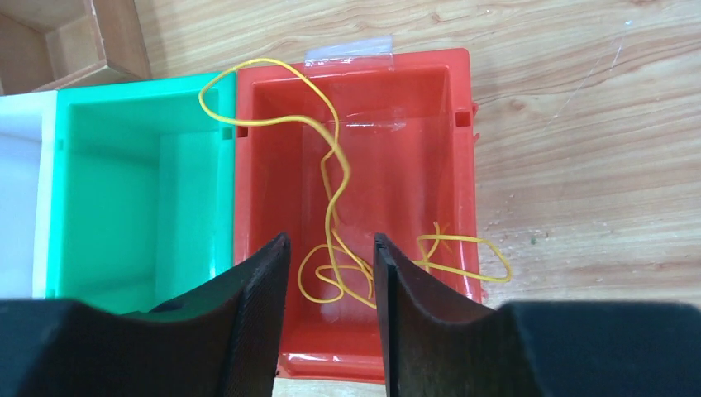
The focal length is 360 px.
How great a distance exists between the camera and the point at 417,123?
24.3 centimetres

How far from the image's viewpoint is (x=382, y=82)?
18.5 centimetres

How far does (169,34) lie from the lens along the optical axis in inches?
11.65

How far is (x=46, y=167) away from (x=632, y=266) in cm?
36.0

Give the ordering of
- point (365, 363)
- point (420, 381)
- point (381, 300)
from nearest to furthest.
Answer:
point (420, 381) → point (381, 300) → point (365, 363)

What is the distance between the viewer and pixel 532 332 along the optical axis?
3.2 centimetres

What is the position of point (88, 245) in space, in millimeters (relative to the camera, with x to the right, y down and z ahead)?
(-164, 31, 223)

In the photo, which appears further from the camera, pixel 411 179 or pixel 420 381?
pixel 411 179

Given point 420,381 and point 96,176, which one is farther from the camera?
point 96,176

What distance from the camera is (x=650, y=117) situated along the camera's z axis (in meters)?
0.22

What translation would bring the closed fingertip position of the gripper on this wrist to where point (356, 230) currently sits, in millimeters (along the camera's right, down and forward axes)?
(13, 4, 99)

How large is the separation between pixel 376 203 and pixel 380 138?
4.5 cm

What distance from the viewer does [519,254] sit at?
0.742 ft

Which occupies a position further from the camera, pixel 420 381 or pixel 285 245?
pixel 285 245

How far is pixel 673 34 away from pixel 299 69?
22.9 cm

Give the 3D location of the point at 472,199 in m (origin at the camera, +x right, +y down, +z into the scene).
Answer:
(0.057, 0.001, 0.162)

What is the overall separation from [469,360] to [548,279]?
0.21 meters

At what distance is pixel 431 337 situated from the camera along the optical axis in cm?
4.9

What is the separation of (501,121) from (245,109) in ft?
0.53

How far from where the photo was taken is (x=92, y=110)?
218 millimetres

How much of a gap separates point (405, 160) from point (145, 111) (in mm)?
171

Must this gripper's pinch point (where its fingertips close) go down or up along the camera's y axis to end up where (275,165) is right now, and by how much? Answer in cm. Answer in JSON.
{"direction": "up", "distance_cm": 3.8}

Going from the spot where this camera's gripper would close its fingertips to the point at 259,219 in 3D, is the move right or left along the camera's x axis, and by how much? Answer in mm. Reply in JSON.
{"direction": "left", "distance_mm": 41}

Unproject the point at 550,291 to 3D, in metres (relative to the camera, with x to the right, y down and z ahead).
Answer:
(0.127, 0.059, 0.221)

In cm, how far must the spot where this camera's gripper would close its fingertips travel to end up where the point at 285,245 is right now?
2.4

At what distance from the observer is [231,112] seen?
0.623 feet

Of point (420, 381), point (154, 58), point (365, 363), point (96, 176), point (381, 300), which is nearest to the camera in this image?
point (420, 381)
